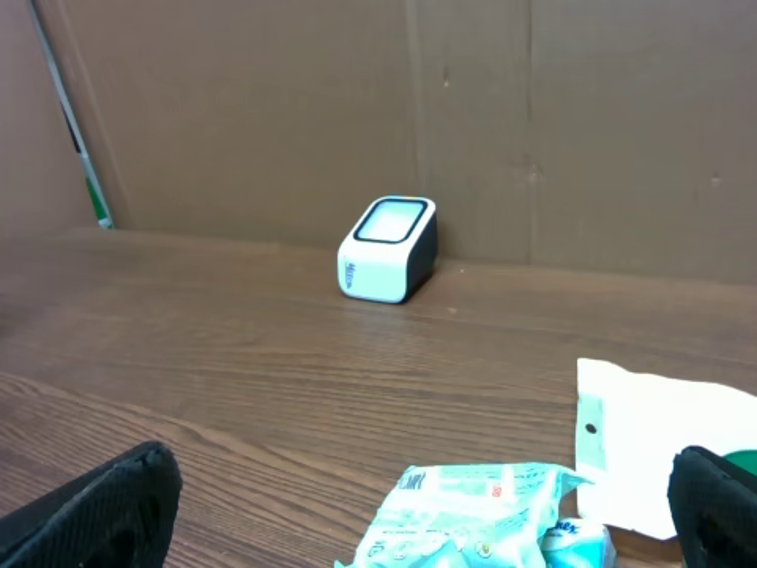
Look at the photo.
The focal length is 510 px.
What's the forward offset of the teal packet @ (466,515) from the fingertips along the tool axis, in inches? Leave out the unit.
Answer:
5
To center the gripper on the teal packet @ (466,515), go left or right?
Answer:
right
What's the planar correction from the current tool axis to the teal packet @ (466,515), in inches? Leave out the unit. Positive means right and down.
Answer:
[1, 6]
